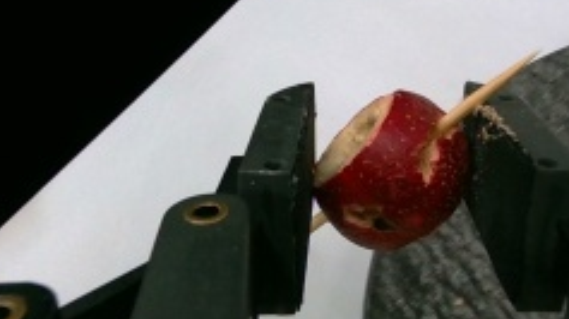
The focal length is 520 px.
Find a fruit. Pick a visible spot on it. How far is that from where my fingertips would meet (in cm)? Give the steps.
Where the fingertips would meet: pixel (395, 138), depth ≈ 11.2 cm
Fruit: pixel (392, 169), depth ≈ 8.9 cm
Ahead = object depth - fingertip depth = 8.9 - 11.2 = -2.3 cm
Right of the fingertips ≈ -0.2 cm
Down from the fingertips ≈ 0.4 cm
Total distance = sqrt(ahead^2 + right^2 + down^2) = sqrt((-2.3)^2 + (-0.2)^2 + 0.4^2) = 2.3 cm
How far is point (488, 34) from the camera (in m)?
0.288
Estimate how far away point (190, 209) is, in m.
0.070
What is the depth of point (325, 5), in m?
0.402
